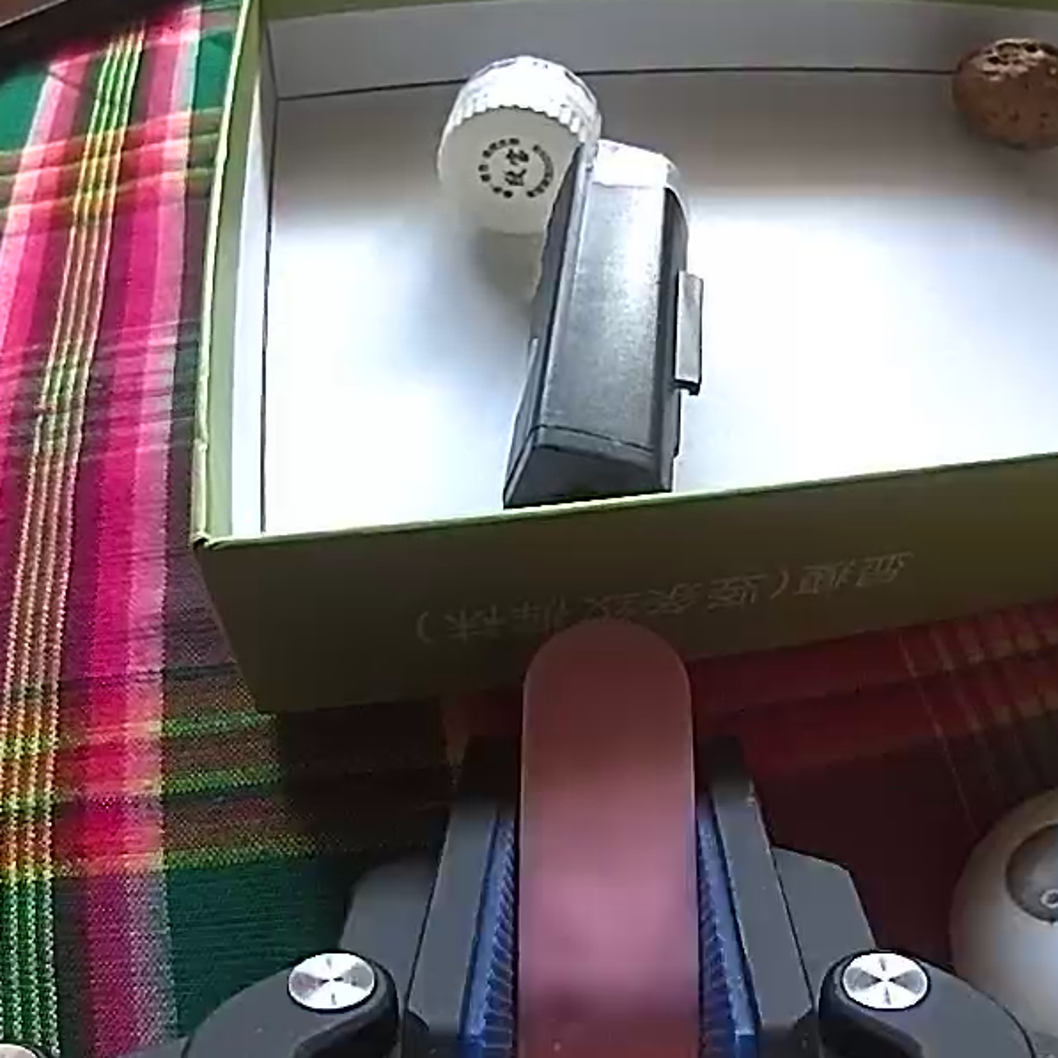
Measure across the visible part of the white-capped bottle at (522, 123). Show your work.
True size ≈ 3.1 cm
Edge pixels: (470, 218), (557, 63)
Apparent size = √((557 − 470)² + (218 − 63)²) = 178 px
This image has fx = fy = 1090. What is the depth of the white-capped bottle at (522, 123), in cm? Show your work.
Depth = focal length × true size ÷ apparent size = 1090 × 3.1 ÷ 178 = 19.0 cm
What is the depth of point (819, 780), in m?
0.133
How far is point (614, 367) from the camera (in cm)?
13.3
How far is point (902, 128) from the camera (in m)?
0.224
